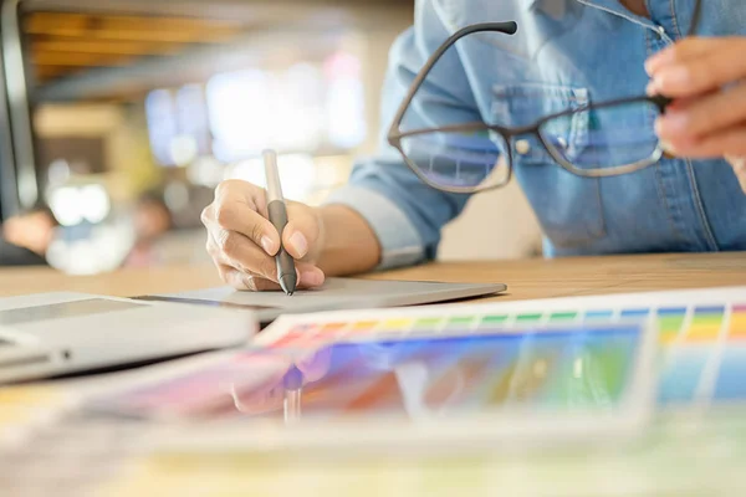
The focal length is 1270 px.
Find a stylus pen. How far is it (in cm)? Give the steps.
Position in the image: (279, 223)
Edge pixels: (269, 150), (290, 295)
Size in pixels = sqrt((290 - 269)^2 + (295 - 150)^2) = 147 px
True size: about 13.3 cm
Distance = focal length * true size / size in pixels = 1270 * 13.3 / 147 = 114.9 cm
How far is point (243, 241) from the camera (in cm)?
116.2
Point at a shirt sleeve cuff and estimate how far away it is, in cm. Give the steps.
Position in the image: (383, 225)
Edge pixels: (346, 186), (419, 261)
Size in pixels = sqrt((419 - 346)^2 + (261 - 186)^2) = 105 px
True size: about 11.6 cm
Distance = focal length * true size / size in pixels = 1270 * 11.6 / 105 = 140.3 cm
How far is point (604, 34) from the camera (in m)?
1.280
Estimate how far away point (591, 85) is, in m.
1.304
